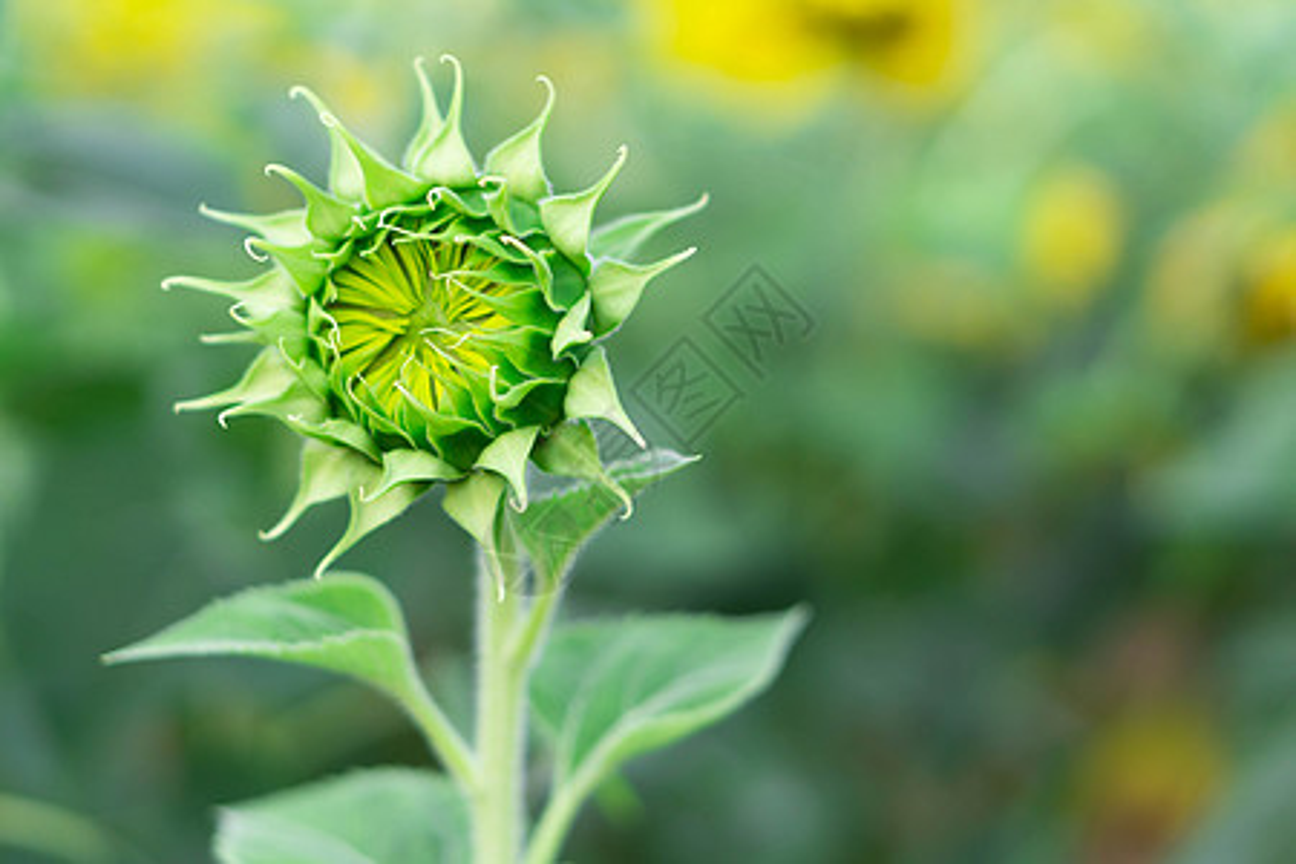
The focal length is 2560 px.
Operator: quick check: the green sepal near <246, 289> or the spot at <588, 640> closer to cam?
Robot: the green sepal near <246, 289>
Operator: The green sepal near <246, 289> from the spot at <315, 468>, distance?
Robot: 3.0 centimeters
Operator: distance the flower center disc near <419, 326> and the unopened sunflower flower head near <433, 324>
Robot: 0.2 centimeters
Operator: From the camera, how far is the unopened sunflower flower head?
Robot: 40.0 centimeters
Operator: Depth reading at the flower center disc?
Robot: 40.0 centimeters
